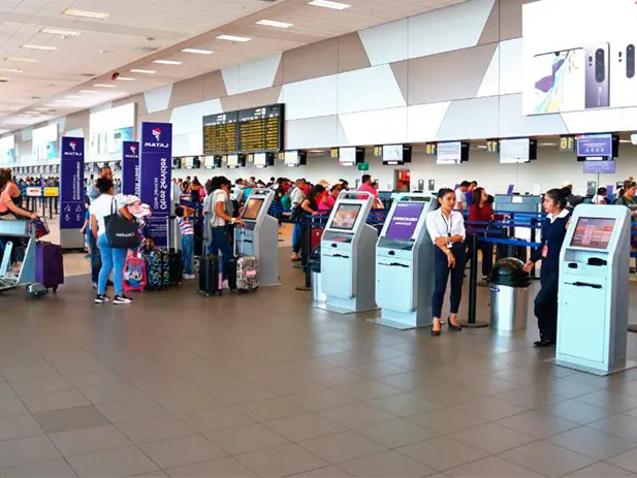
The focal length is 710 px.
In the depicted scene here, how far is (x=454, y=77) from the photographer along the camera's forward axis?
13.7 metres

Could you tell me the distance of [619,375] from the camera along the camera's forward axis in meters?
6.20

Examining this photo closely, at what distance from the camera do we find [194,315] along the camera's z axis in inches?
338

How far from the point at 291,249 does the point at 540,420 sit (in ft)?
41.3

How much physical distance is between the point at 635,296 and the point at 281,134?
33.9 feet

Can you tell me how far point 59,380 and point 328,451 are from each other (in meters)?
2.57

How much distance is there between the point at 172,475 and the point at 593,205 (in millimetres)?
4470

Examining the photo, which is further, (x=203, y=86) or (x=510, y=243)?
(x=203, y=86)

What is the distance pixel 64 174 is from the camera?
15487 millimetres

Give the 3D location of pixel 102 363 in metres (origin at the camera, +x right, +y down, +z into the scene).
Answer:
(-1.90, 1.10, 6.18)

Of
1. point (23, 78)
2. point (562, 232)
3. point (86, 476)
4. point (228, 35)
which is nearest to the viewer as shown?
point (86, 476)

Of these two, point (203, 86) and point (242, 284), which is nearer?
point (242, 284)

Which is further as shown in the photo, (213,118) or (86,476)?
(213,118)

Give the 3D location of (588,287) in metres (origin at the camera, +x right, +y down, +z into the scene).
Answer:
(2.36, 0.42, 6.24)

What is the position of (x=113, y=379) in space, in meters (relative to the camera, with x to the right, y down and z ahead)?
(-1.67, 1.14, 5.71)

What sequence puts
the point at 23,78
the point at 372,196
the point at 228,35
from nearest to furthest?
the point at 372,196 → the point at 228,35 → the point at 23,78

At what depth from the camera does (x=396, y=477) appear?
3881 millimetres

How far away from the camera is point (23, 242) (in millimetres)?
9831

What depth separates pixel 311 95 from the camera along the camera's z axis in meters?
17.4

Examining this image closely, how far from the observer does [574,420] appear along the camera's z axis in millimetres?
4947

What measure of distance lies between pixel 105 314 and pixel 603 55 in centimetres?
855

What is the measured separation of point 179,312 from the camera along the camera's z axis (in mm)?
8774

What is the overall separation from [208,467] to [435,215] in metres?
4.42
